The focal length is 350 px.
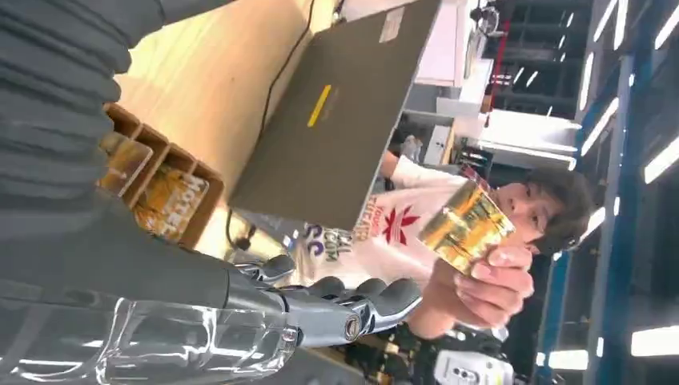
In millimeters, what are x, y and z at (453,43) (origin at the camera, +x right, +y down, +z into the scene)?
(229, -308, 700)

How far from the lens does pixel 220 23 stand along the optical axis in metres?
0.440

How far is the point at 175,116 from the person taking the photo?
0.412m

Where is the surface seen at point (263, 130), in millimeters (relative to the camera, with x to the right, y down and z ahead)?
(-130, -108, 577)

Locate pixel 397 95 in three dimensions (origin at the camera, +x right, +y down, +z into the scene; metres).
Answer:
(0.070, -0.124, 0.430)

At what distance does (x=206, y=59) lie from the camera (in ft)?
1.423

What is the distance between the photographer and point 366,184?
1.281ft

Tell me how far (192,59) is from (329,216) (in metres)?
0.250

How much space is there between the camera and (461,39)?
688 mm

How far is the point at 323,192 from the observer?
427 millimetres

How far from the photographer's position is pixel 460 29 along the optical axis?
669 mm

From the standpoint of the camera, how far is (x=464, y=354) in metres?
1.742

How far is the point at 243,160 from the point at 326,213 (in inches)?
8.47

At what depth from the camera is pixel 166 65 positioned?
0.383 meters
